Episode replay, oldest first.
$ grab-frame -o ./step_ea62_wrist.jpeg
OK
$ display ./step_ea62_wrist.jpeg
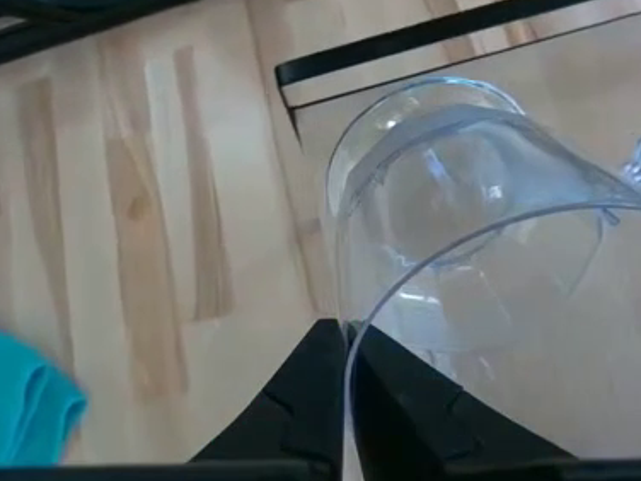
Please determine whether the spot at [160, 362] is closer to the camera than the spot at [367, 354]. No
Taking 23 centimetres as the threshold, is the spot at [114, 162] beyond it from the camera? Yes
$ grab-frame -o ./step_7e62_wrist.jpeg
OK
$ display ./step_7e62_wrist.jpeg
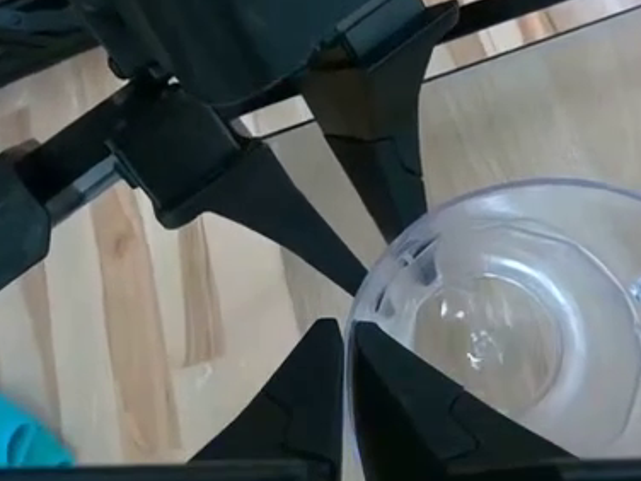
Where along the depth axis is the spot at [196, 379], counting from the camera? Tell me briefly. I'd estimate 36.2 centimetres.
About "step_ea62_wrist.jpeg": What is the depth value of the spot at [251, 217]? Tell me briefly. I'd say 42.0 centimetres.
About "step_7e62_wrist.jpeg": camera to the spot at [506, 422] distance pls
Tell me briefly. Its depth is about 6.9 centimetres.
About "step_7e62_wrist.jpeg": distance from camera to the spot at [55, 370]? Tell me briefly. 38.7 centimetres or so.
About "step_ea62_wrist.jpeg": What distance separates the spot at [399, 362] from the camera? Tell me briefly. That's 8.6 centimetres.
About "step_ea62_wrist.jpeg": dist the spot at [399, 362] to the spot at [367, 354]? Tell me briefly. Estimated: 0.7 centimetres.
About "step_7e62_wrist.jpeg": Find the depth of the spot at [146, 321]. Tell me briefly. Maybe 38.2 centimetres.
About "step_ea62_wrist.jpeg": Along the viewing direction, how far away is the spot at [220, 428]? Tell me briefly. Its depth is about 37.8 centimetres.
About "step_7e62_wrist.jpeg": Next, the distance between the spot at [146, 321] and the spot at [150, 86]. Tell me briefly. Just about 28.5 centimetres.
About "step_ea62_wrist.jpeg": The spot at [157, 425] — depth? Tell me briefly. The depth is 38.4 centimetres.
